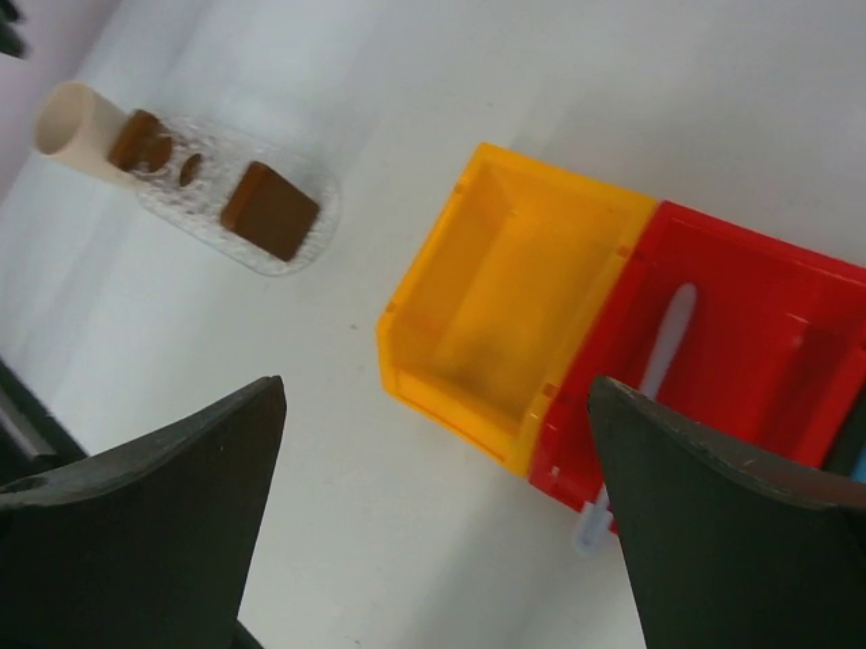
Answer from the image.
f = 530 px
Q1. depth from camera for the beige round cup
Measure in cm. No need to be exact. Answer in JSON.
A1. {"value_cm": 52}

Q2. What is the maximum extent of the yellow bin? Measure in cm. No need to be exact. Answer in JSON.
A2. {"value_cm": 18}

Q3. Distance, the yellow bin at (485, 323) to the beige round cup at (73, 122)? Measure in cm. No need to be exact. Answer in JSON.
A3. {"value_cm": 46}

Q4. How much is the width of the yellow bin? Measure in cm. No need to be exact. Answer in JSON.
A4. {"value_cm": 12}

